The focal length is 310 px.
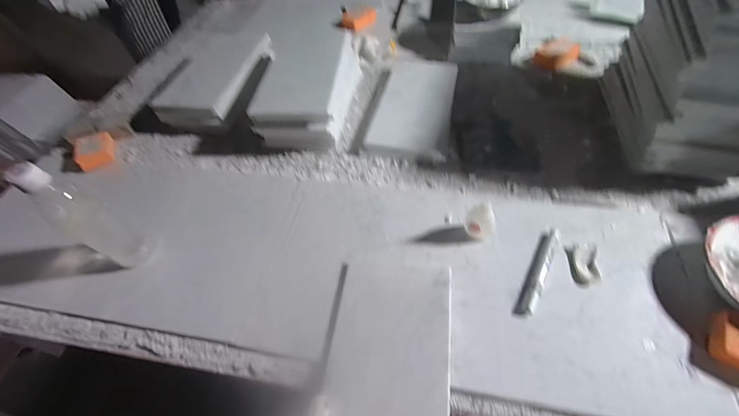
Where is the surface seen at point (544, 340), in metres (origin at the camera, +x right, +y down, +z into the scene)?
(0.229, 0.174, 0.410)

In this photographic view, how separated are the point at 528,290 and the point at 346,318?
257mm

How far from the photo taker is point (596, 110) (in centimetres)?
69.2

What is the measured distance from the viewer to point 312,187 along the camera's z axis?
1.966 ft

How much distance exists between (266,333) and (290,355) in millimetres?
50

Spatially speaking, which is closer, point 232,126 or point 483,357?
point 483,357

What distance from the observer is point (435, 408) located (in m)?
0.351

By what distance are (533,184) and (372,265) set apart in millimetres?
331

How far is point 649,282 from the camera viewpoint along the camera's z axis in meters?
0.436

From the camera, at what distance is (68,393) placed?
3.848 ft

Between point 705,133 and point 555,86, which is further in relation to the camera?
point 555,86

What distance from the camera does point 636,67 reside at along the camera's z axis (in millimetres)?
625

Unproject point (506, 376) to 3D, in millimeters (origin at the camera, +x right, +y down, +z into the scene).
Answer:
(172, 212, 392)

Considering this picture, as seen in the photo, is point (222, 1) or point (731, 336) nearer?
point (731, 336)

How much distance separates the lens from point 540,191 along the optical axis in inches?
21.81

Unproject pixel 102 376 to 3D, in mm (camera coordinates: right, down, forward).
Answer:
(-1054, 667, 1234)

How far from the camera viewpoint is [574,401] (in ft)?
1.222

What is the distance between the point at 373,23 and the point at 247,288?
83.1 cm

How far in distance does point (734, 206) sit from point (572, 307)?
0.377 meters

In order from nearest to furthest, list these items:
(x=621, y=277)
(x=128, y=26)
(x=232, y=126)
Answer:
(x=621, y=277), (x=232, y=126), (x=128, y=26)

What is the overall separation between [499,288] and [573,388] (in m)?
0.139

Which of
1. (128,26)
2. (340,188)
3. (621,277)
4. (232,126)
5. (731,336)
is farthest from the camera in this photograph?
(128,26)

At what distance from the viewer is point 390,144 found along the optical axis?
629 millimetres
